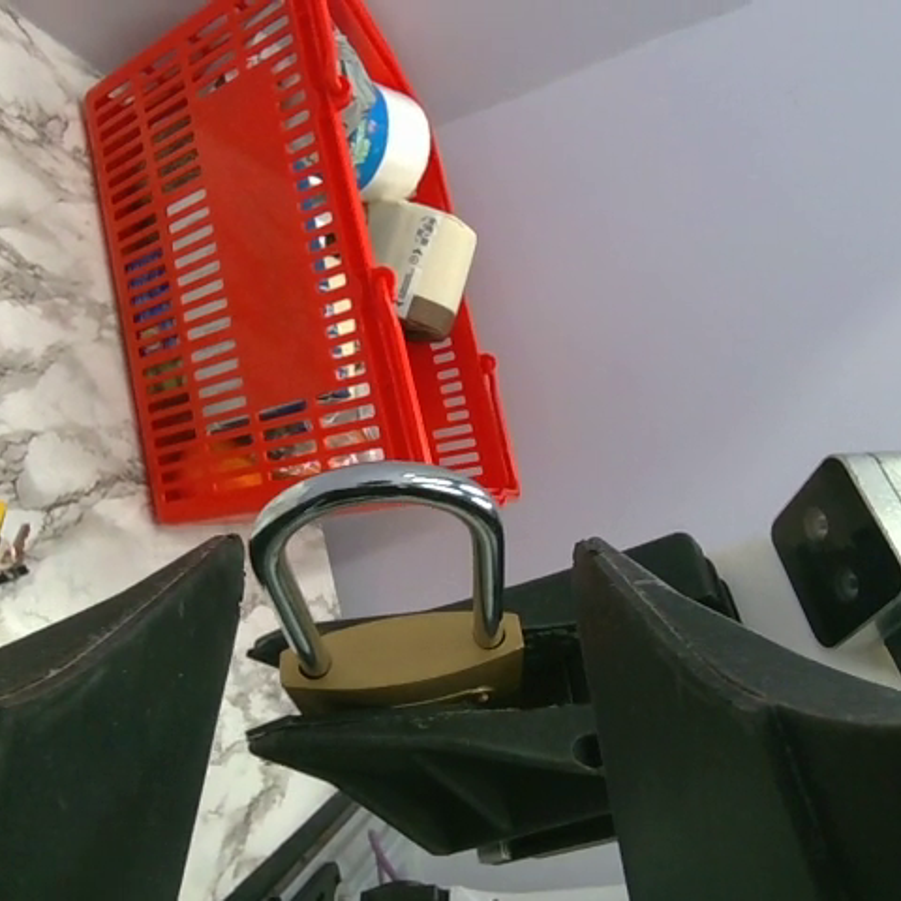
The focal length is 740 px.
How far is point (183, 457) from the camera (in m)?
0.566
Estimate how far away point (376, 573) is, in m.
0.888
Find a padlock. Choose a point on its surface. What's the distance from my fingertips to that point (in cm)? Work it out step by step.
Where the fingertips would meet: at (405, 552), depth ≈ 14.9 cm
Padlock: at (438, 656), depth ≈ 17.2 cm
Forward = object depth - fingertip depth = 17.2 - 14.9 = 2.3 cm
Right of the fingertips ≈ 0.7 cm
Down from the fingertips ≈ 2.7 cm
Distance = √(forward² + right² + down²) = √(2.3² + 0.7² + 2.7²) = 3.6 cm
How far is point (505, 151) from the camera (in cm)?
85.4
